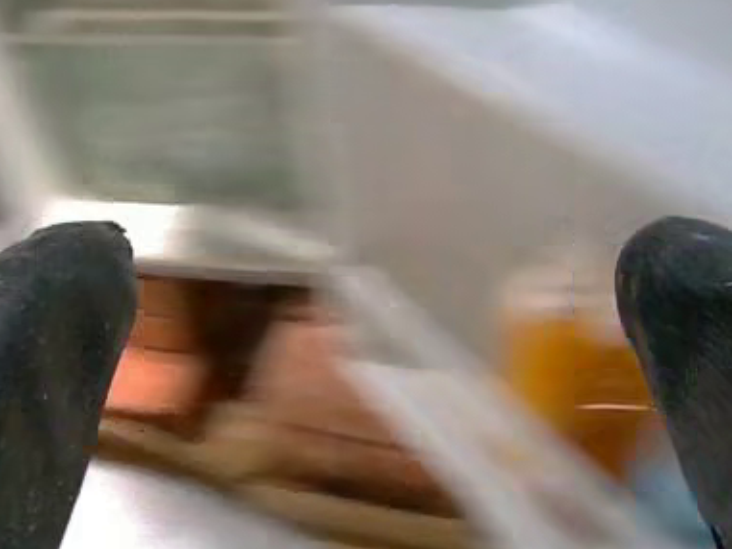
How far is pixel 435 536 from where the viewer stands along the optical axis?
2.724 ft

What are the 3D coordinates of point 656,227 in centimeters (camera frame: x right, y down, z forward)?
(3.5, -0.6, 9.6)

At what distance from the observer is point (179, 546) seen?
87.1cm

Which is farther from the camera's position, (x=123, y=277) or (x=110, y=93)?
(x=110, y=93)

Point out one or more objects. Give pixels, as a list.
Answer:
- orange bottle (579, 371)

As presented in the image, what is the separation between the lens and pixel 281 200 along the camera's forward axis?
2.753 feet

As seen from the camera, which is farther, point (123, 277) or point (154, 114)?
point (154, 114)

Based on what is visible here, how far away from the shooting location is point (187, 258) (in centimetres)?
83.9

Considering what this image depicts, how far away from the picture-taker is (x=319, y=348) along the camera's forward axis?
0.825 meters

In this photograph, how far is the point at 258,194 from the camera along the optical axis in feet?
2.744

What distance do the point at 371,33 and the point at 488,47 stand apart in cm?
6.7

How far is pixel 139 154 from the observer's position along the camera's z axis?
81.9 cm

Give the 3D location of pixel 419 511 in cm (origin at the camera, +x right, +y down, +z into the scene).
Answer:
(5.5, 24.3, 82.6)

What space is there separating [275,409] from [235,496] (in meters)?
0.169

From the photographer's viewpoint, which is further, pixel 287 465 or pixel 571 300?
pixel 287 465

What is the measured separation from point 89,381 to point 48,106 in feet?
2.592

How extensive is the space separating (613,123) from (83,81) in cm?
60.3

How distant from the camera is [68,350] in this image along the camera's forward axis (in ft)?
0.253
